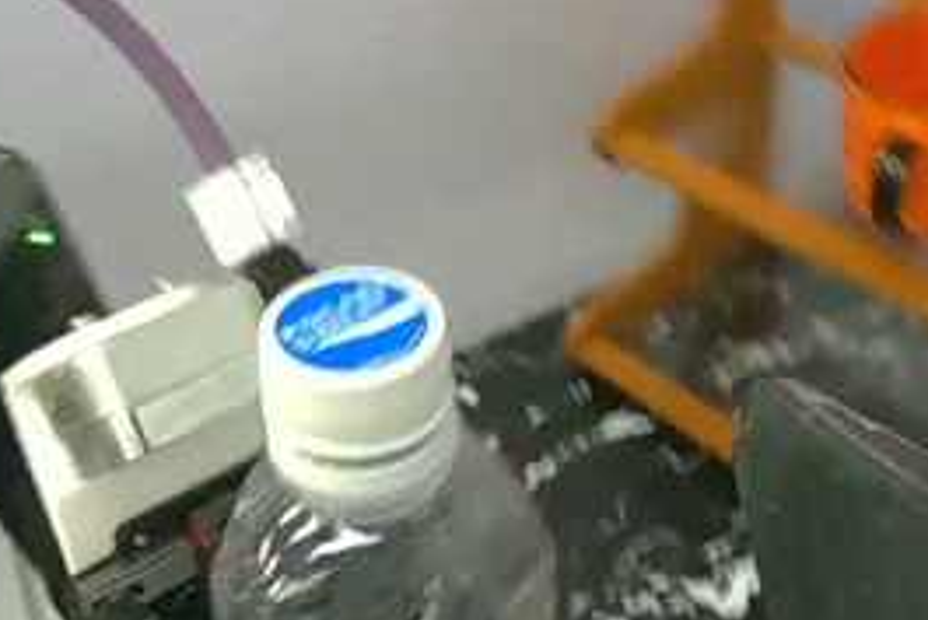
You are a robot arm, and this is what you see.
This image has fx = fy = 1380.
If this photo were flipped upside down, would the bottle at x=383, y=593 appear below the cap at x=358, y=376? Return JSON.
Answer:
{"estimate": "no"}
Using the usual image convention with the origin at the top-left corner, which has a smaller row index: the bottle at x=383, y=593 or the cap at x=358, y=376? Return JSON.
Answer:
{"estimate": "the cap"}
